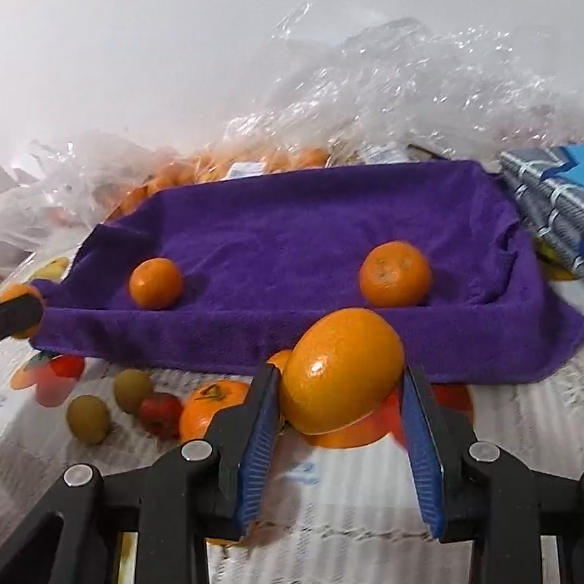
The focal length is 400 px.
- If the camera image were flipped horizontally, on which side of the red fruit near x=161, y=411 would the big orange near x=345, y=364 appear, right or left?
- left
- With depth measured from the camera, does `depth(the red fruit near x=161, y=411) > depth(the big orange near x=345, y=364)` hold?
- yes
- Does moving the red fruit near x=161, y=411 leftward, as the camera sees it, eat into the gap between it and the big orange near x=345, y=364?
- no
